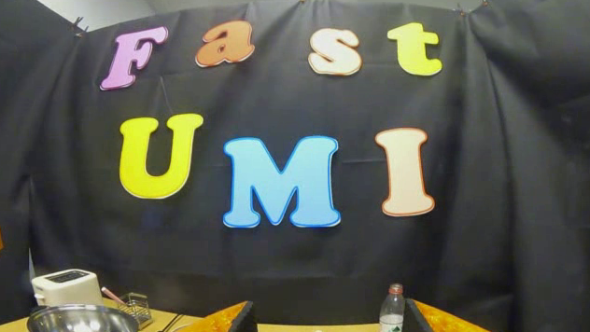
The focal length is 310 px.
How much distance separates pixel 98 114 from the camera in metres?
1.03

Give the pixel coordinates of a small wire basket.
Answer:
(137, 308)

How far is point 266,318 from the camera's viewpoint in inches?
32.96

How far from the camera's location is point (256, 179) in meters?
0.94

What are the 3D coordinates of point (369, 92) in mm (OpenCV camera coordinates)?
(250, -289, 982)

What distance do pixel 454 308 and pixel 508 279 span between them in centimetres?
21.6

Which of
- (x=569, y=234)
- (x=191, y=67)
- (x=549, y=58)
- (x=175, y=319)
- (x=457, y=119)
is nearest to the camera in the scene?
(x=569, y=234)

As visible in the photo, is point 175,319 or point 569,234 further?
point 175,319

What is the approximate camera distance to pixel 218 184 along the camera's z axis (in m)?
0.94

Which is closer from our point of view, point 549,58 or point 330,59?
point 549,58

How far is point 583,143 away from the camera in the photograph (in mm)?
498

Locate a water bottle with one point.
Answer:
[390,322]

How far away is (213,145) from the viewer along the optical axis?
977 millimetres

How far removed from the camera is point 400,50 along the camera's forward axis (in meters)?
1.02

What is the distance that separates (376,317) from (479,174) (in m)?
0.63

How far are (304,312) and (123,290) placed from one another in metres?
0.67

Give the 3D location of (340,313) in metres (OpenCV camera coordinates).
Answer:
(0.130, 0.523, 0.823)

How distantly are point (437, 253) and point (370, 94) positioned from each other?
64.5 centimetres

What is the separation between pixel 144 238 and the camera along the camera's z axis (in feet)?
3.03
